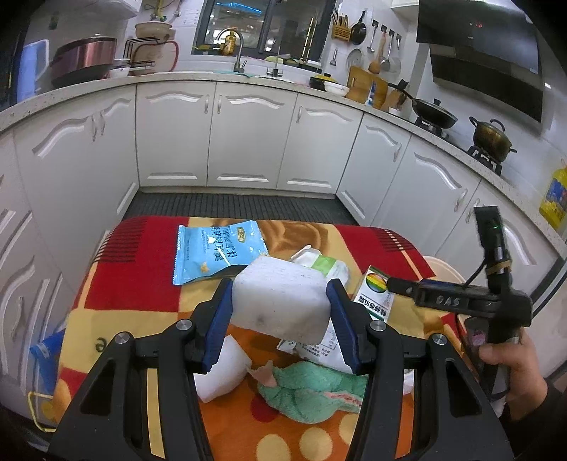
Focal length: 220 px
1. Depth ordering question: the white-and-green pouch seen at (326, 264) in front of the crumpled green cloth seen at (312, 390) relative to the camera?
No
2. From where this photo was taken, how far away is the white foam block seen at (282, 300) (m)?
0.109 m
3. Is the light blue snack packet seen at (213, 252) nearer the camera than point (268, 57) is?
Yes
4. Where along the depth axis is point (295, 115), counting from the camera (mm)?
1133 mm
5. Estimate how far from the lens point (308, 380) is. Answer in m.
0.141 m
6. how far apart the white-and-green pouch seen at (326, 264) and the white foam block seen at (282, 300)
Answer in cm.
17.7 cm
